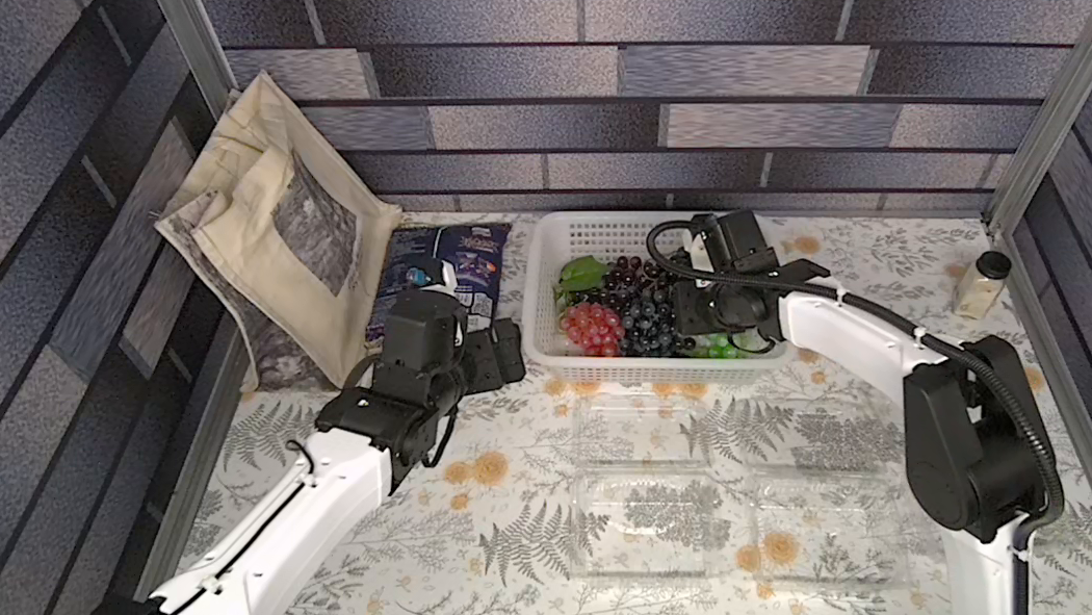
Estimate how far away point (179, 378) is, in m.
0.998
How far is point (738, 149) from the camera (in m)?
1.181
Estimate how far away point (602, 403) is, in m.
1.017
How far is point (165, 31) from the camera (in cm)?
96.8
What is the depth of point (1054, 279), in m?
1.149
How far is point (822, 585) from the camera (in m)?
0.863
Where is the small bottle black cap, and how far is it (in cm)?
(985, 279), 104.3 cm
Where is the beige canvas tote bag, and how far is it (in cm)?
(288, 241), 96.0 cm
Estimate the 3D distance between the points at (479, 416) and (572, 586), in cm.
25.7
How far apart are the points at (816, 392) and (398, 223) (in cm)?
70.0
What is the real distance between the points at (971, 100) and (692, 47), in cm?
43.1
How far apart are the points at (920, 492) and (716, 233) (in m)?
0.342
